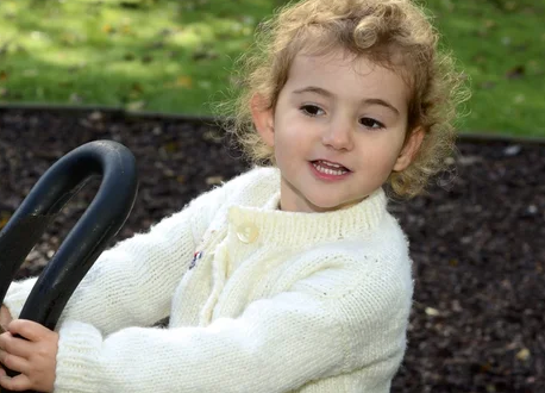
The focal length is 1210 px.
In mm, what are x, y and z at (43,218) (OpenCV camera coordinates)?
(-394, 38, 2063)

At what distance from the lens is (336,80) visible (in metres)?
2.25

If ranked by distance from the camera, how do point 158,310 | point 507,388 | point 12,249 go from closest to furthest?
point 12,249, point 158,310, point 507,388

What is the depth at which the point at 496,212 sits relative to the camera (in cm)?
565

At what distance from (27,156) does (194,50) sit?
1898mm

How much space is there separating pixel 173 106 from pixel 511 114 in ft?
6.16

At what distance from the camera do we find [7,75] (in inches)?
272

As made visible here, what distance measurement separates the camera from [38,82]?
269 inches

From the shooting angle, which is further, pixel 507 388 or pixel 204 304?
pixel 507 388

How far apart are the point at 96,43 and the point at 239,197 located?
522 centimetres

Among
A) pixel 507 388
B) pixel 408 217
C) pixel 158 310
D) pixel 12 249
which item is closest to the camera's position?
pixel 12 249

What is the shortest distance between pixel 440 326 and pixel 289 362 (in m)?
2.60

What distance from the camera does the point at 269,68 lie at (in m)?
2.48

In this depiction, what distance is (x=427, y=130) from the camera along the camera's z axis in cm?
244

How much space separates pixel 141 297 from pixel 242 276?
11.2 inches

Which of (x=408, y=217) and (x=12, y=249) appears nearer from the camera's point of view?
(x=12, y=249)

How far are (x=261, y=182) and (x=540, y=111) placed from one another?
4567mm

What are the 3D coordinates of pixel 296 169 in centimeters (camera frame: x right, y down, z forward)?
(5, -5, 230)

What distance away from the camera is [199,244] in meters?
2.46

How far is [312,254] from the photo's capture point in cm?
223

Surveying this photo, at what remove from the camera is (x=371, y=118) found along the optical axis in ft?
7.44

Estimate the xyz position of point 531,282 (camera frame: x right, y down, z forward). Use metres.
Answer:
(1.07, 0.36, 4.99)

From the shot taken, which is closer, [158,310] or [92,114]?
[158,310]
